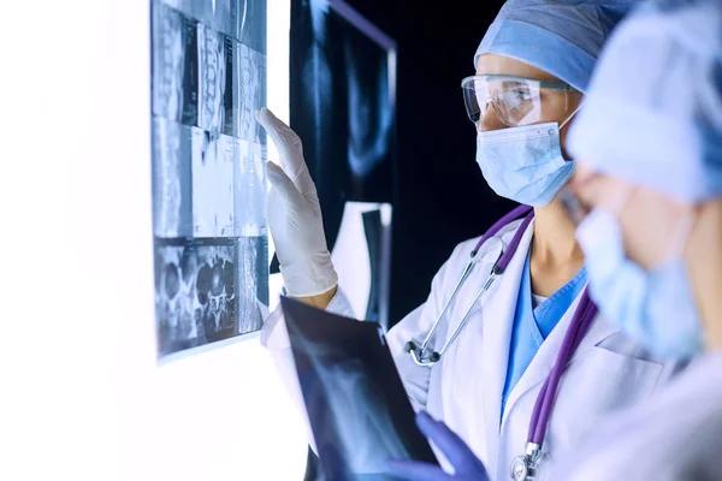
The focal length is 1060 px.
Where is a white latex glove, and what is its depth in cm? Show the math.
Position in the image: (295, 214)
Edge pixels: (266, 108), (312, 294)
Size in the image = sqrt((312 - 266)^2 + (294 - 108)^2) = 192 px
True size: about 21.8 cm
Distance = focal length * true size / size in the image = 1060 * 21.8 / 192 = 120.4 cm
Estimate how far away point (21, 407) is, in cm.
96.2
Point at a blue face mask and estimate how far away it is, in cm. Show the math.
Position in the image: (640, 291)
Edge pixels: (580, 224), (696, 354)
Size in the image = sqrt((696 - 580)^2 + (354 - 224)^2) = 174 px
True size: about 13.7 cm
Distance = focal length * true size / size in the image = 1060 * 13.7 / 174 = 83.5 cm
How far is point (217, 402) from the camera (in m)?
1.169
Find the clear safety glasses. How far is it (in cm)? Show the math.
Position in the image: (515, 99)
Edge pixels: (463, 95), (569, 104)
Size in the image = sqrt((569 - 463)^2 + (104 - 95)^2) = 106 px
True size: about 12.2 cm
Distance = focal length * true size / size in the image = 1060 * 12.2 / 106 = 122.0 cm
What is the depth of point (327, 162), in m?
1.451
